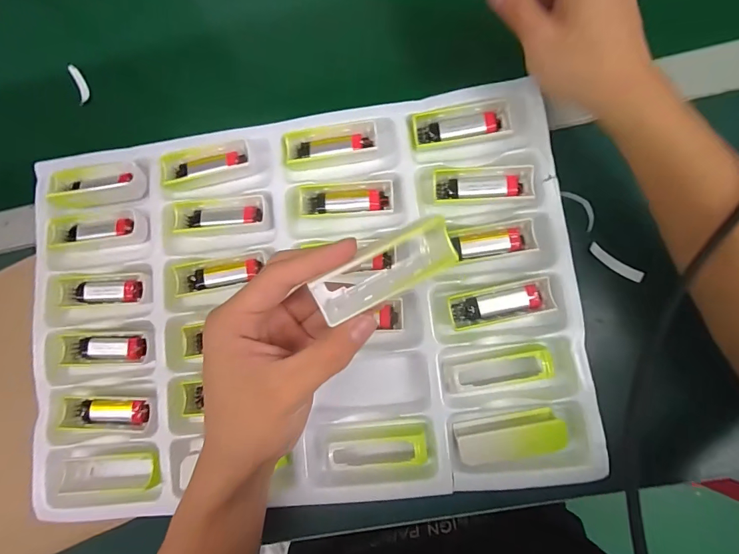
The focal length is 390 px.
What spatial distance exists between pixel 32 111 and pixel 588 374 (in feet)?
4.371

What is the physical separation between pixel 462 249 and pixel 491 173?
0.066m

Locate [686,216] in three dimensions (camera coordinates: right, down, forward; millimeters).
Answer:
(202, -39, 249)

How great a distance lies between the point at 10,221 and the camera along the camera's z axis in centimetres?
39.1

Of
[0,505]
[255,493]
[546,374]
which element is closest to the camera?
[255,493]

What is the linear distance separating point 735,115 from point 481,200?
222 mm

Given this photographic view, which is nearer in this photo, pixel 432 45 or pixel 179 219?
pixel 179 219

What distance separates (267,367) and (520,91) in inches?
11.42

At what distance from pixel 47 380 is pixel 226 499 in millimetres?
234

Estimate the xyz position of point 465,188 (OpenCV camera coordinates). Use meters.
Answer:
(0.080, -0.073, 0.325)

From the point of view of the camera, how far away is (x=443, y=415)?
0.304m

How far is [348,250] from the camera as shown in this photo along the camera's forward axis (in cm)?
20.3

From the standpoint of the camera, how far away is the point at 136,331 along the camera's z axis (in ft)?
1.100

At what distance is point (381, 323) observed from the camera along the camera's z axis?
0.317 meters

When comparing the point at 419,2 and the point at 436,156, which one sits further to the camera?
the point at 419,2

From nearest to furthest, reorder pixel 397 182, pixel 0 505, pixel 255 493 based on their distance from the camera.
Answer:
pixel 255 493 < pixel 397 182 < pixel 0 505

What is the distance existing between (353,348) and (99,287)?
10.67 inches

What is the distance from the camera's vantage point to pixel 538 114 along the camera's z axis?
31.8cm

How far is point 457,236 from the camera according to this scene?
0.319m

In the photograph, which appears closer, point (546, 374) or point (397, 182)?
point (546, 374)

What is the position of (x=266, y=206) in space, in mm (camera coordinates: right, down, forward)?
(-89, -61, 339)

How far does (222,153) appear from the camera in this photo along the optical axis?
0.349m

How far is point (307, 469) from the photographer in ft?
1.018
